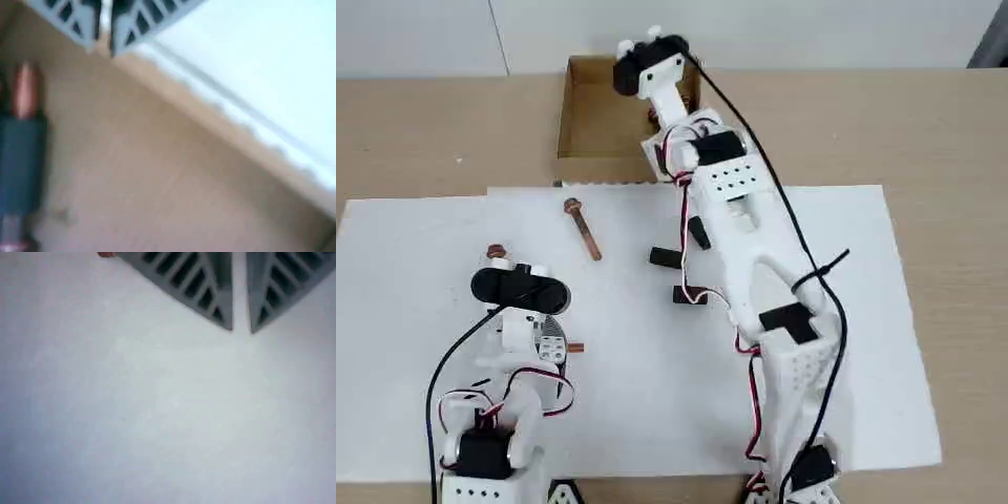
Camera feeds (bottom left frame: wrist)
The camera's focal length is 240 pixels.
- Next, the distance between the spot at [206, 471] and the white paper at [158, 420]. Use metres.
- They're about 0.046 m apart.
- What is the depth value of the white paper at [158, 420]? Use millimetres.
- The white paper at [158, 420] sits about 166 mm away.
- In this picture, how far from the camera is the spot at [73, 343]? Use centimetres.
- It's roughly 18.3 cm from the lens.
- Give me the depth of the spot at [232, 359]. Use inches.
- The spot at [232, 359] sits about 7.0 in away.
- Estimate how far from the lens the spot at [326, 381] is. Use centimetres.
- It's roughly 17.3 cm from the lens.
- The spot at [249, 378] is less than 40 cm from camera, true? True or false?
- true
